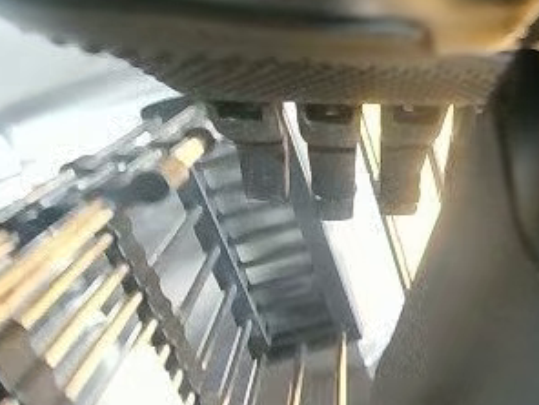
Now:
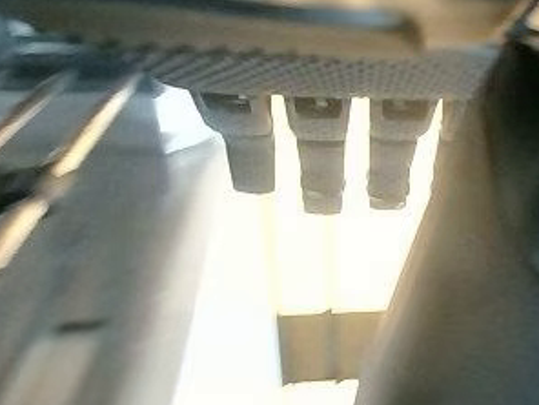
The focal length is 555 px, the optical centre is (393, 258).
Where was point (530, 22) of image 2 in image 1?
on the gripper
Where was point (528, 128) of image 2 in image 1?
on the gripper
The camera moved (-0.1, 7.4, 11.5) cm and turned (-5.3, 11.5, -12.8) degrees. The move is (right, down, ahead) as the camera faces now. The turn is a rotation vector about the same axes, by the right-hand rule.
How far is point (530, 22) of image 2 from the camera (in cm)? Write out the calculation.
Match in image 1: it moves with the camera, so can't triangulate
Depth by eye ≈ 5.7 cm
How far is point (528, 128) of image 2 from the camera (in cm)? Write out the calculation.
Match in image 1: it moves with the camera, so can't triangulate
Depth by eye ≈ 5.3 cm
